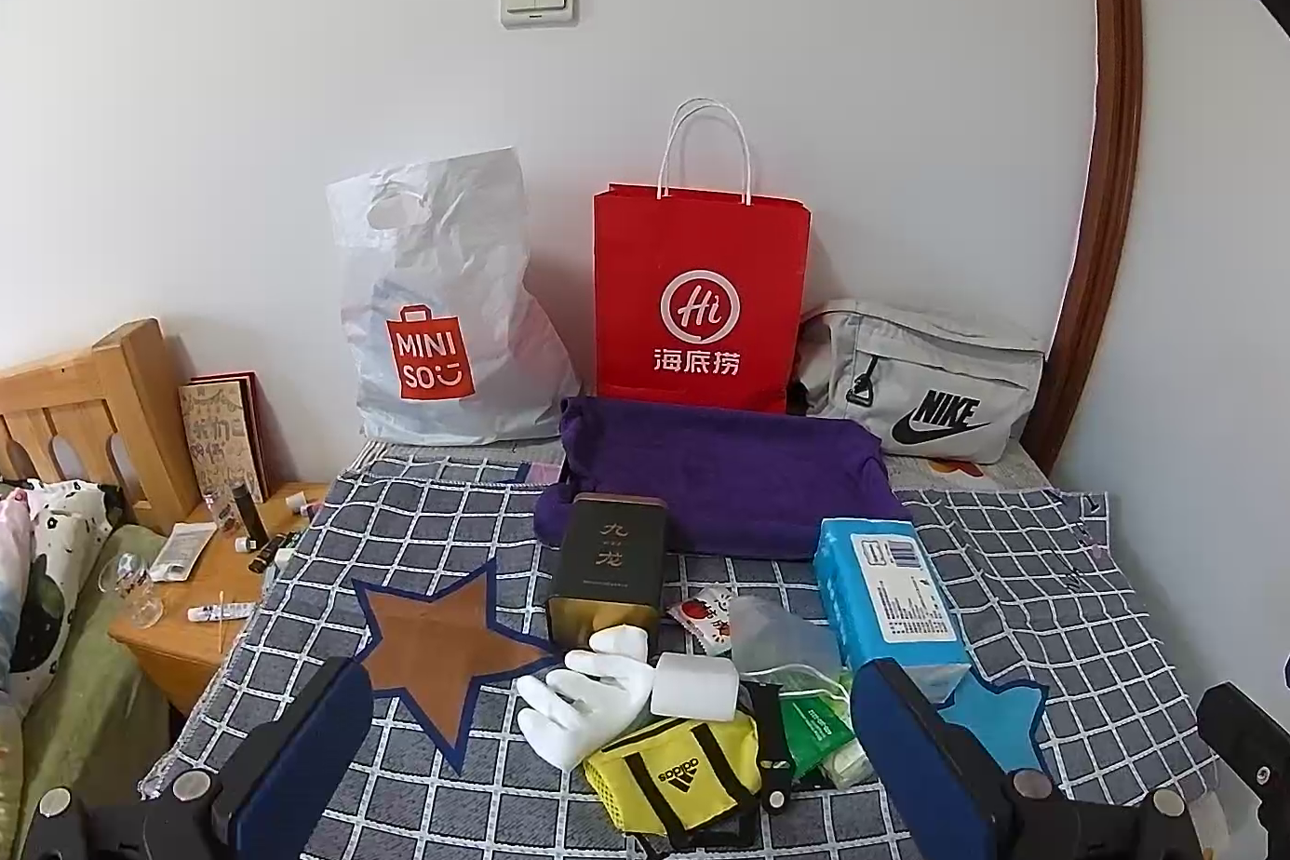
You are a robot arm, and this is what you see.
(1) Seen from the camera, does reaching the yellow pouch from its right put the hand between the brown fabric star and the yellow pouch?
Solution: no
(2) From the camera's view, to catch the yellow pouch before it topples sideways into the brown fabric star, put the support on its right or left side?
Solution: left
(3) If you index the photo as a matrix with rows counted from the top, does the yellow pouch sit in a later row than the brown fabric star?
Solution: yes
